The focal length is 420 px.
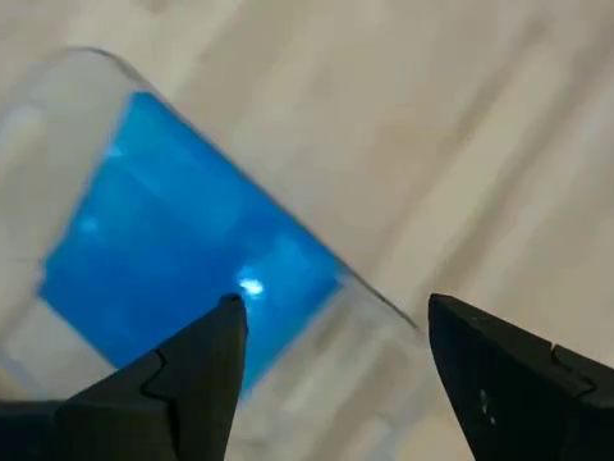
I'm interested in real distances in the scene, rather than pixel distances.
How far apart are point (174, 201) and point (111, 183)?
0.164 feet

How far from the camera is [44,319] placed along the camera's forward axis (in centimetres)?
31.1

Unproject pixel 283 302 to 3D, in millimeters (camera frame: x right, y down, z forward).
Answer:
(-18, 55, 316)

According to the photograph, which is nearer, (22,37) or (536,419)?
(536,419)

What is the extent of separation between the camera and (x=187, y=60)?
1.031 feet

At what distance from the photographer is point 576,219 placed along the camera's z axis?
0.324 metres

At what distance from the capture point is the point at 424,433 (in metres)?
0.323

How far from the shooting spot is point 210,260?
0.315 metres

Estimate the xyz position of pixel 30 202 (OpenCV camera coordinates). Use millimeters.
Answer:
(-213, -21, 310)

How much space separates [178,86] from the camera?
31.4 centimetres

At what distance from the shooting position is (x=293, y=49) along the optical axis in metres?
0.317

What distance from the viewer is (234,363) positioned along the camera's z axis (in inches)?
3.60

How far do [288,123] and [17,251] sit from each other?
23.0cm

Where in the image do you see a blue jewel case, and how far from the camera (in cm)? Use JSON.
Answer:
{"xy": [184, 263], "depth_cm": 31.5}

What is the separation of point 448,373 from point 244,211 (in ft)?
0.783

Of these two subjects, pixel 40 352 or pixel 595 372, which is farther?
pixel 40 352

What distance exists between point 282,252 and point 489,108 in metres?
0.194
